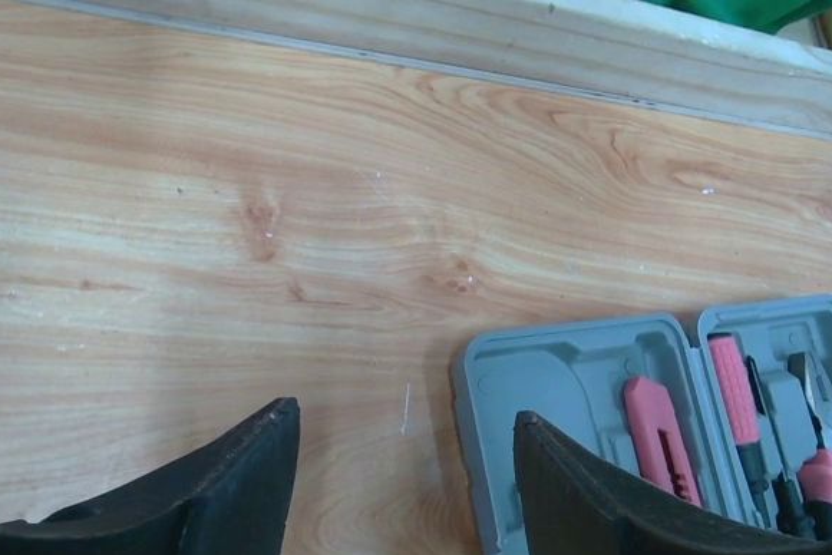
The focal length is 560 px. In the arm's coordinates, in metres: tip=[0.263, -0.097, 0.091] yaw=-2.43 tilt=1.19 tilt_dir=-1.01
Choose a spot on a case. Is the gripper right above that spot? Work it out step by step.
Case: at (565, 373)
Where the gripper would land: (336, 449)
Gap right in the picture ≈ 0.105 m
Gap up in the picture ≈ 0.040 m
Picture right, in the arm's axes = (cos(yaw), sin(yaw)) = (cos(-2.43), sin(-2.43)) = (-0.757, -0.653)
Picture up, in the arm's axes = (-sin(yaw), cos(yaw)) = (0.653, -0.757)
Move = gap right × picture right + gap up × picture up = 0.105 × (-0.757, -0.653) + 0.040 × (0.653, -0.757) = (-0.053, -0.099) m
New position = tip + move = (0.263, -0.097) + (-0.053, -0.099) = (0.210, -0.196) m
Distance to move = √((-0.053)² + (-0.099)²) = 0.112 m
Lined up (within 0.02 m)? 0.112 ≥ 0.02, so no
